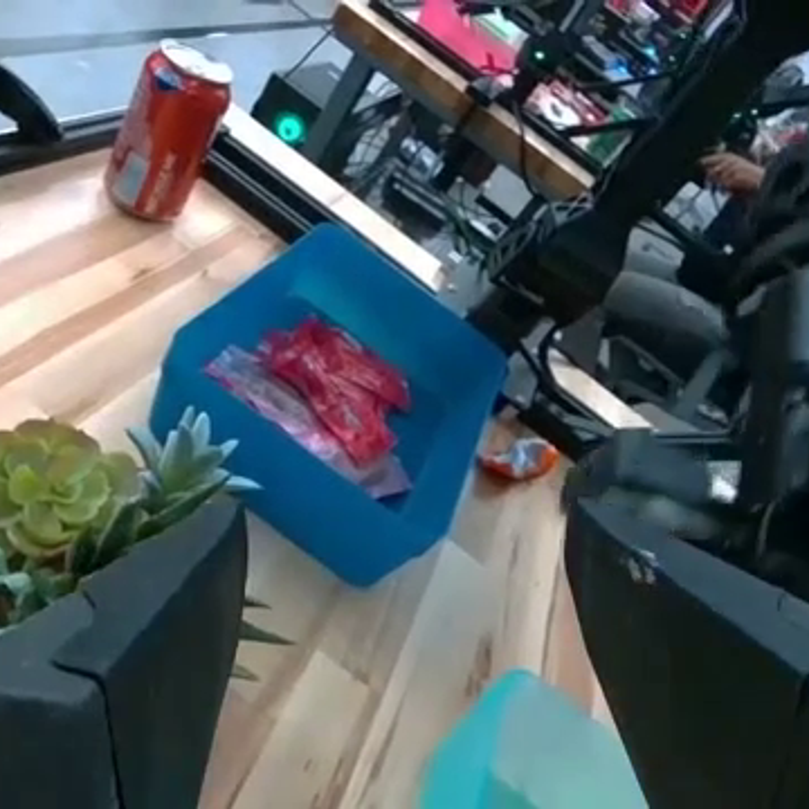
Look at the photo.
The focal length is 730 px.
Of the two, the red soda can at (180, 91) and the plant at (66, 504), the farther is the red soda can.
A gripper closing on the red soda can at (180, 91) needs an opening of about 6 cm.
Measured from the camera, the blue bin at (331, 279) is 60 cm away.
